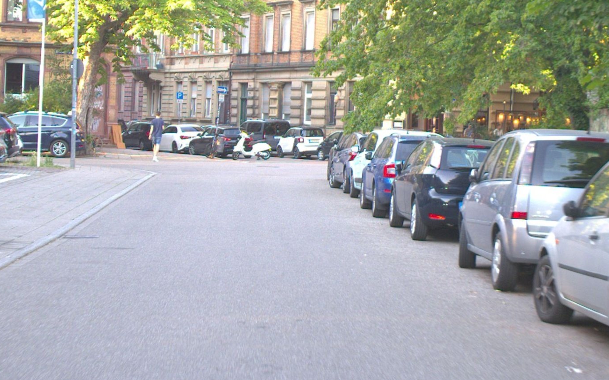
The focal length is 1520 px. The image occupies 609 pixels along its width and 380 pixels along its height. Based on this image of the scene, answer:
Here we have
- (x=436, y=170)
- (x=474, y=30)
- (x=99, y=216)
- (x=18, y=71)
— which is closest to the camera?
(x=436, y=170)

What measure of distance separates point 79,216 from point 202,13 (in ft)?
131

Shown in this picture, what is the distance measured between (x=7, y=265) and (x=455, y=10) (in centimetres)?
1805

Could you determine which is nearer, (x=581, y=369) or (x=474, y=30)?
(x=581, y=369)

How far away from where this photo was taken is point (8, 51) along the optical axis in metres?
67.9

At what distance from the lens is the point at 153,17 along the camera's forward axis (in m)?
56.7

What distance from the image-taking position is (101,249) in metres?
18.5

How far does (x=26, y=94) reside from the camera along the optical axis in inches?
2434

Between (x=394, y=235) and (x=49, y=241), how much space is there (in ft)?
18.2

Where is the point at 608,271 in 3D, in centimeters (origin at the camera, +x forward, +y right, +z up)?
(1071, 212, -57)

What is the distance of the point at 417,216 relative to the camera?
24280 mm

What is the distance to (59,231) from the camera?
69.7 ft

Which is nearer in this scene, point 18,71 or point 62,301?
point 62,301

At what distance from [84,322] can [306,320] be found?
1.72 meters

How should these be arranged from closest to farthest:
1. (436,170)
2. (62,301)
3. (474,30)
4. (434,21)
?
(62,301)
(436,170)
(474,30)
(434,21)

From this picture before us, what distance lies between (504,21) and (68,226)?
49.8 feet

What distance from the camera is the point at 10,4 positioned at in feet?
223

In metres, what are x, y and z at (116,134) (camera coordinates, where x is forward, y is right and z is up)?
(60.08, -7.45, 2.18)

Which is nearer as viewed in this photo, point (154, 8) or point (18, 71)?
point (154, 8)

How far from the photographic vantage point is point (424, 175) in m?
22.3

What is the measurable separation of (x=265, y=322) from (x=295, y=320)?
324mm

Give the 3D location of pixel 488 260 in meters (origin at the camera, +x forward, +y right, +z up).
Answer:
(17.46, 2.10, -0.80)

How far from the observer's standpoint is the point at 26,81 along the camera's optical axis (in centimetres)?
7379
